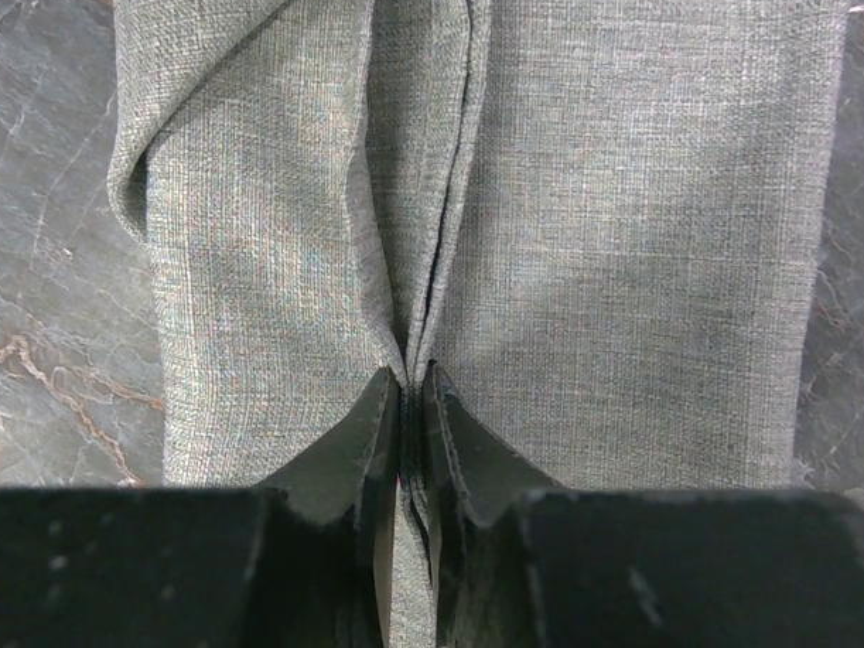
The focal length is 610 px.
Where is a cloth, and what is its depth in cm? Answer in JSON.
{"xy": [473, 167], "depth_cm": 14.5}
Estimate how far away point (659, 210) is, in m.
0.14
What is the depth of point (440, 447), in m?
0.10
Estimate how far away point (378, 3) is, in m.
0.14
